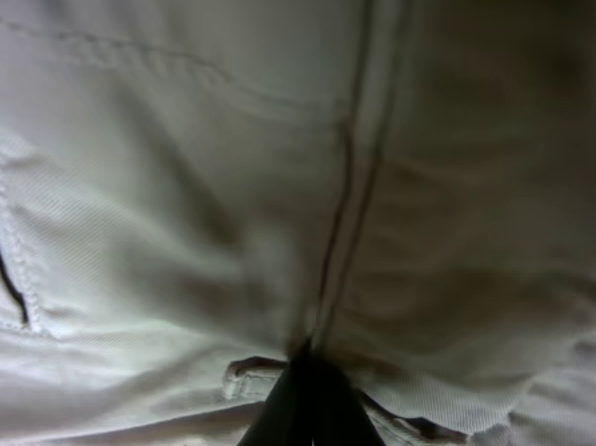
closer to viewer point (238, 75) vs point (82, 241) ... point (238, 75)
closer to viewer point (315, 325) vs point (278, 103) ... point (278, 103)
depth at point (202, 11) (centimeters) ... 6.6
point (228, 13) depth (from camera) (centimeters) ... 6.5
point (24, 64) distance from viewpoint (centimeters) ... 7.7
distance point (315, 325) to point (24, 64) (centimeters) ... 7.6
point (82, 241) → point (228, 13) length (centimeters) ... 5.8
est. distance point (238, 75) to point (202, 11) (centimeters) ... 1.1
